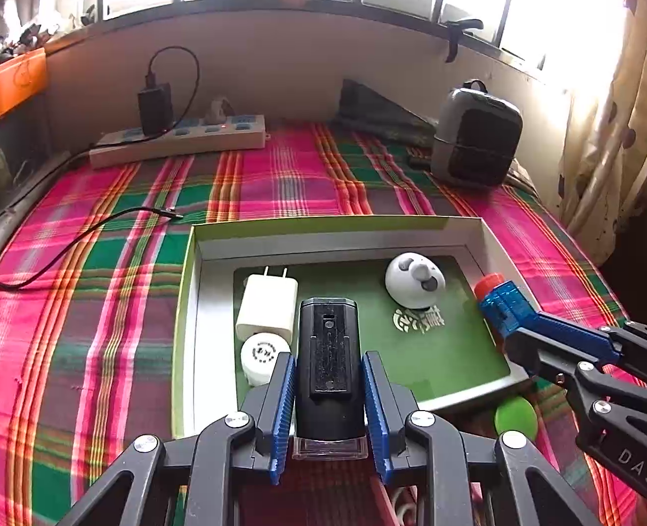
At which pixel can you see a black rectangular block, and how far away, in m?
(328, 362), 0.109 m

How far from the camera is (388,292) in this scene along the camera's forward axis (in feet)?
0.72

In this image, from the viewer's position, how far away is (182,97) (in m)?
0.40

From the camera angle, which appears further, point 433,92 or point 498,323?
point 433,92

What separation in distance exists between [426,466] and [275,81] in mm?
498

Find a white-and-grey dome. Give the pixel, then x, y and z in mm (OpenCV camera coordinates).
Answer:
(415, 280), at (64, 12, 206)

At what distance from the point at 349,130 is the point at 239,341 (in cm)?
40.0

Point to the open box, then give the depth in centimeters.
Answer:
(325, 228), 22.4 centimeters

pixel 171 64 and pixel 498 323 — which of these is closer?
pixel 498 323

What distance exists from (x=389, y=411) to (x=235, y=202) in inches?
9.72

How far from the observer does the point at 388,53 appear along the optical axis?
1.319 ft

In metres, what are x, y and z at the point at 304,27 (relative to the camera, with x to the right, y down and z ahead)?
(-0.029, -0.357, 0.361)

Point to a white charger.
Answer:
(268, 308)

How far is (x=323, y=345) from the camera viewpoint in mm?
114

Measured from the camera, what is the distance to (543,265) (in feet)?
0.93

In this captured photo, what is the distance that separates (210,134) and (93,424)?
0.34m

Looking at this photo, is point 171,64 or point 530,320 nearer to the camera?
point 530,320

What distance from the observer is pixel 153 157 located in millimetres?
344

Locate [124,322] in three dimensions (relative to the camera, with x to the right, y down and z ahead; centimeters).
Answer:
(-13.8, 3.9, 17.7)

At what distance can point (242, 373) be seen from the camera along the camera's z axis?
0.16m

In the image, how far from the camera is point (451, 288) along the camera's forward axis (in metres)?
0.23

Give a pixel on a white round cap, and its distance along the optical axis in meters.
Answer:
[264,355], 0.153 meters
